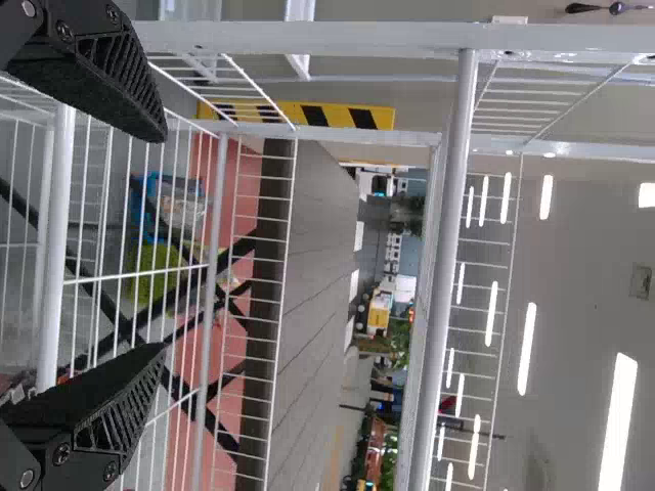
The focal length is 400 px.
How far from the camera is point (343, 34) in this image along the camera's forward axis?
0.811 feet

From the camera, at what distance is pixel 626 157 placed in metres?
0.437

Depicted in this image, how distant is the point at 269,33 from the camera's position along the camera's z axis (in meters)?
0.254

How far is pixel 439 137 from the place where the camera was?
47.7 cm

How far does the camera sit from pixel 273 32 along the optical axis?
9.99 inches
